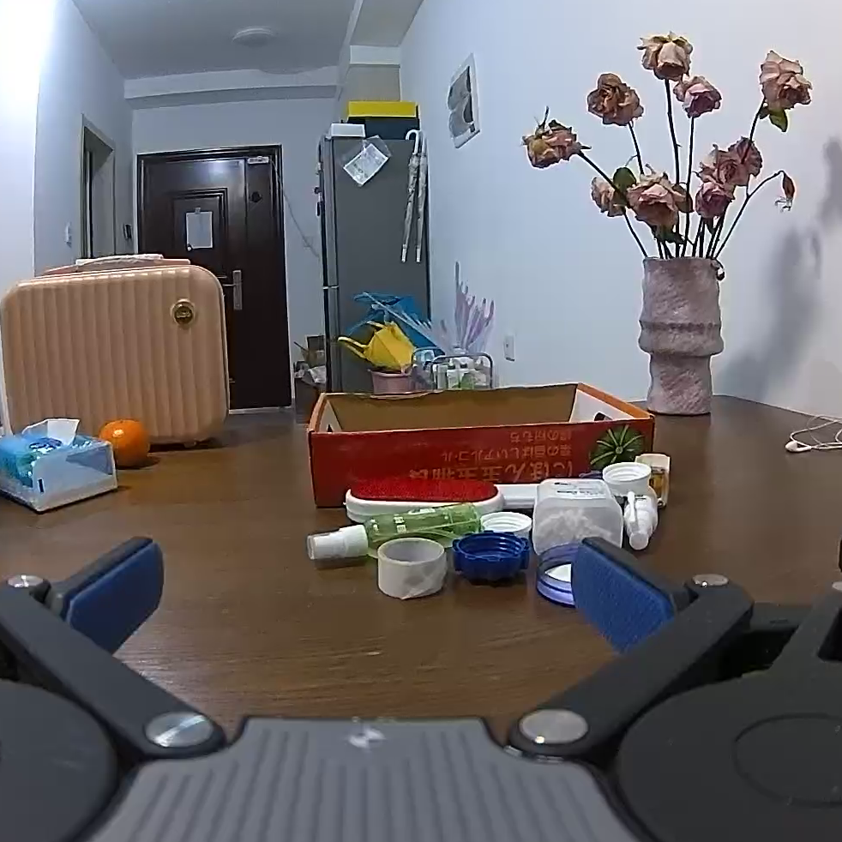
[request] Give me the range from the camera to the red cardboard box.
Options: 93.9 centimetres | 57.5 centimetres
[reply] 57.5 centimetres
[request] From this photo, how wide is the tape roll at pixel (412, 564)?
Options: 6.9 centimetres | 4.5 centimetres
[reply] 4.5 centimetres
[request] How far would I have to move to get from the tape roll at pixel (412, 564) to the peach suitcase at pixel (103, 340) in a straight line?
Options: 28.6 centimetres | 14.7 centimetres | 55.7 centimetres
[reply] 55.7 centimetres
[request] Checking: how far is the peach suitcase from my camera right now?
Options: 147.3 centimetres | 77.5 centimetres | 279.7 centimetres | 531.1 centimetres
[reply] 77.5 centimetres
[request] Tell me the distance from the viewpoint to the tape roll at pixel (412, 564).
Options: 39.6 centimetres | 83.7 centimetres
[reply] 39.6 centimetres
